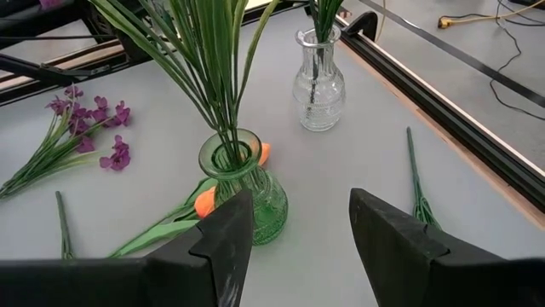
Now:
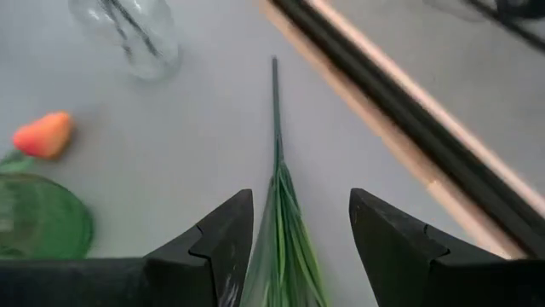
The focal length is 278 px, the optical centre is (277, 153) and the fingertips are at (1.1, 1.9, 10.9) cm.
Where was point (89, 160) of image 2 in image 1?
[279, 175]
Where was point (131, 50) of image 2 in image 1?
[311, 110]
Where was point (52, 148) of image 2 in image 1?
[260, 162]
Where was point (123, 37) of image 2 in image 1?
[312, 101]
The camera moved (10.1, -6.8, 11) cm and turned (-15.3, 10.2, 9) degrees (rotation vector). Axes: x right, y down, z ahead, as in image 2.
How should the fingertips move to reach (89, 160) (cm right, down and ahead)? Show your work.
Same point in image 1: (279, 175)
Lens distortion: small
Without the rotation = (279, 175) rotated by (15.3, -10.2, -9) degrees = (226, 103)
Parallax in x = 226 - 89 = 137 px
Pixels from centre = 226 - 277 = -51 px
Depth = (focal length × move right - pixels from centre × move ahead) / parallax = (278 × 10.1 - (-51) × 11) / 137 = (2807.8 - (-561)) / 137 = 3368.8 / 137 = 24.6 cm
Right of the camera ≈ -16.8 cm
Down from the camera ≈ 0.6 cm
From the fingertips = (right, down, depth) - fingertips = (-16.8, 0.6, 24.6) - (1.1, 1.9, 10.9) = (-17.9, -1.3, 13.7) cm
If I closed now, would that point be between the fingertips? no
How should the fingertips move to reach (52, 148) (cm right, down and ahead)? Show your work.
Same point in image 1: (260, 162)
Lens distortion: small
Without the rotation = (260, 162) rotated by (15.3, -10.2, -9) degrees = (204, 93)
Parallax in x = 204 - 52 = 152 px
Pixels from centre = 204 - 277 = -73 px
Depth = (focal length × move right - pixels from centre × move ahead) / parallax = (278 × 10.1 - (-73) × 11) / 152 = (2807.8 - (-803)) / 152 = 3610.8 / 152 = 23.8 cm
Right of the camera ≈ -19.6 cm
Down from the camera ≈ -0.4 cm
From the fingertips = (right, down, depth) - fingertips = (-19.6, -0.4, 23.8) - (1.1, 1.9, 10.9) = (-20.7, -2.3, 12.9) cm
If I closed now, would that point be between the fingertips? no
